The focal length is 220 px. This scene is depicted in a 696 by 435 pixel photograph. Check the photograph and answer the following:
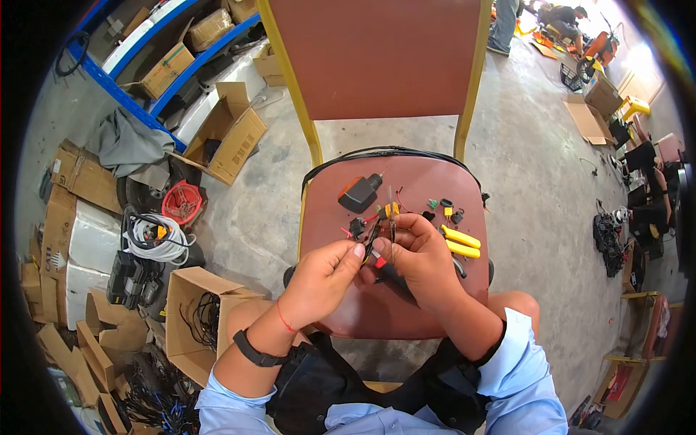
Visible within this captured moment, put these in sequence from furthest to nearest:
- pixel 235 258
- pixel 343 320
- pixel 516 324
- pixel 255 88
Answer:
pixel 255 88 → pixel 235 258 → pixel 343 320 → pixel 516 324

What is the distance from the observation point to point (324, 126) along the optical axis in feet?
3.48

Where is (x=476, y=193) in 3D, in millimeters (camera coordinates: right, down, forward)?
(266, -60, 427)

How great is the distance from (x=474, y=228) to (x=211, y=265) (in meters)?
1.12

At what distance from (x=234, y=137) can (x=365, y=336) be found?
1.04 meters

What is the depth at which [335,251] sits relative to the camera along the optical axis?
0.26 metres

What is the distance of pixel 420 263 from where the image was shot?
245 millimetres

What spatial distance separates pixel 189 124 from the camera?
2.952 ft

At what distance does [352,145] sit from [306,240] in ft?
2.21

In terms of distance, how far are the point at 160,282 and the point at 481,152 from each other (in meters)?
1.62

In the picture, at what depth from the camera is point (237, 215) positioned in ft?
3.27

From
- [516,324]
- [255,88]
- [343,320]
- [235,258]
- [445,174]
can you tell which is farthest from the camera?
[255,88]

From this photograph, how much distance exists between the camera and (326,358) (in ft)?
1.29

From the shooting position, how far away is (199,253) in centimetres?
84.3

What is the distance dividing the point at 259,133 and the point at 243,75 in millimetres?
449

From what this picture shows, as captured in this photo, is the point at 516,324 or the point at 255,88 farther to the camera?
the point at 255,88

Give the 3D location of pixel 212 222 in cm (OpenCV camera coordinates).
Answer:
(-75.8, 0.4, 102.1)

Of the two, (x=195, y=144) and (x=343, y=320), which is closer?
(x=343, y=320)

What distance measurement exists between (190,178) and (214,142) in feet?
0.84

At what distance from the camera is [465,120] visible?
1.362ft

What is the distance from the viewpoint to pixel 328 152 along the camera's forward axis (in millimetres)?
997

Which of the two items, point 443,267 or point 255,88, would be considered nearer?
point 443,267

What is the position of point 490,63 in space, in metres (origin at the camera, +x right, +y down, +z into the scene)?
(0.998, -1.154, 1.086)
